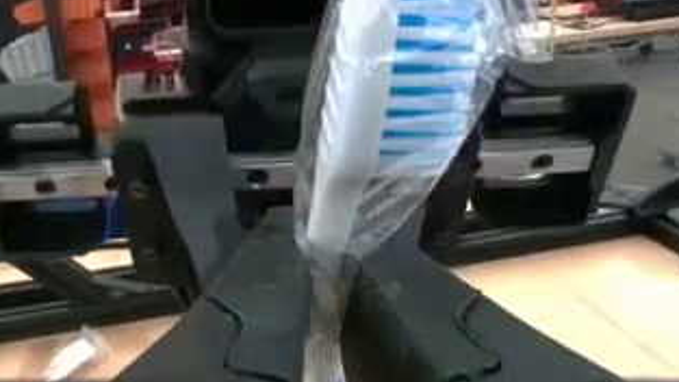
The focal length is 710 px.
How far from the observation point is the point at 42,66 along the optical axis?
241.0 centimetres

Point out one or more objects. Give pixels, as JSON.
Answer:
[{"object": "handle", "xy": [322, 291]}]

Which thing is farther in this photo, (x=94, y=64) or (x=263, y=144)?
(x=94, y=64)

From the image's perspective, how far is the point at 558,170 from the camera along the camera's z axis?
209 mm

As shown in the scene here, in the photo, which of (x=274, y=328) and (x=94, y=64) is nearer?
(x=274, y=328)

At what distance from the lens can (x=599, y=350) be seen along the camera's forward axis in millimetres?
528

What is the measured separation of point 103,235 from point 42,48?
245.4cm

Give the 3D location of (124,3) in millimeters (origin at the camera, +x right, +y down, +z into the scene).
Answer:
(-711, -620, 2204)

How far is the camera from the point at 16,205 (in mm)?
198

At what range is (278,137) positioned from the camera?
198mm

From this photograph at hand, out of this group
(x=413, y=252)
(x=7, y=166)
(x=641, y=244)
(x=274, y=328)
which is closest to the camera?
(x=274, y=328)

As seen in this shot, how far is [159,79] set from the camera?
7.213 feet

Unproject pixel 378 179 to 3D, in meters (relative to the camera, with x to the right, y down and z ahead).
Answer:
(0.004, -0.002, 0.087)

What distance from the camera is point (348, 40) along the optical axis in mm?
80

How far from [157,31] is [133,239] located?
7.129 ft

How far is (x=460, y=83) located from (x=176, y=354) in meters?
0.046

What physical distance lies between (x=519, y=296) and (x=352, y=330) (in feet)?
1.758

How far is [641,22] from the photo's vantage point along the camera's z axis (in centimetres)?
242.5
